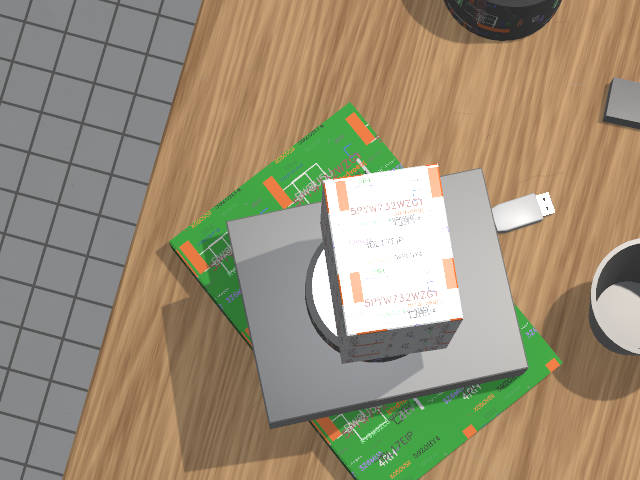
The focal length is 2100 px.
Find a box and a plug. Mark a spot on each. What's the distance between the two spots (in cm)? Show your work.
Box: pixel (390, 263), depth ≈ 112.3 cm
Plug: pixel (522, 212), depth ≈ 135.4 cm
Offset in the image plane ≈ 9.7 cm
Depth offset = 135.4 - 112.3 = 23.1 cm
Distance = √(offset in the image plane² + depth offset²) = √(9.7² + 23.1²) = 25.1 cm
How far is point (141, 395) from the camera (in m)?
1.34
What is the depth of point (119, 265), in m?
2.15
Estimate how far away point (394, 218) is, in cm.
112.7
